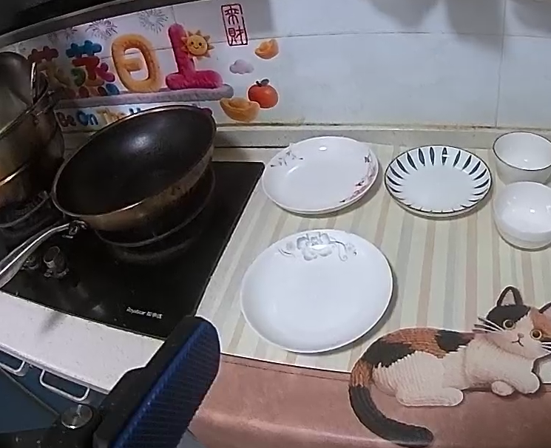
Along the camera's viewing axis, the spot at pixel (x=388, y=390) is 0.475 metres out.
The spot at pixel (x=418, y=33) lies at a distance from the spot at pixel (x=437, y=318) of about 0.465 metres.
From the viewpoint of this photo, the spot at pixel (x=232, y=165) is 0.855 metres away.
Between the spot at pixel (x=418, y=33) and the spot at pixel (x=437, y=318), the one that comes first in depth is the spot at pixel (x=437, y=318).
